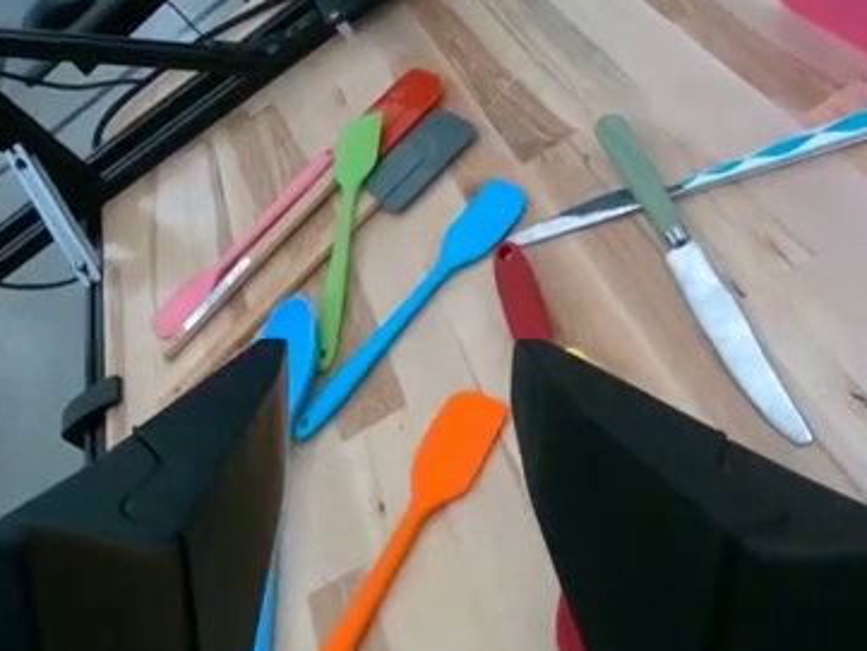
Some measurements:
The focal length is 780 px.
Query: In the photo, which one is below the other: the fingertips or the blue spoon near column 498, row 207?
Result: the fingertips
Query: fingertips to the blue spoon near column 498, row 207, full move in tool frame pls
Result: 9.6 cm to the right, 10.1 cm down, 37.3 cm forward
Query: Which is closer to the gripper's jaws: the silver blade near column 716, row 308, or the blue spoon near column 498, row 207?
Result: the silver blade
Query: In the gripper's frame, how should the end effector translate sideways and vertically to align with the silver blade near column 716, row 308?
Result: 17.8 cm to the right, 11.1 cm down
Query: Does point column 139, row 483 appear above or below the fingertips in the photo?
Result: below
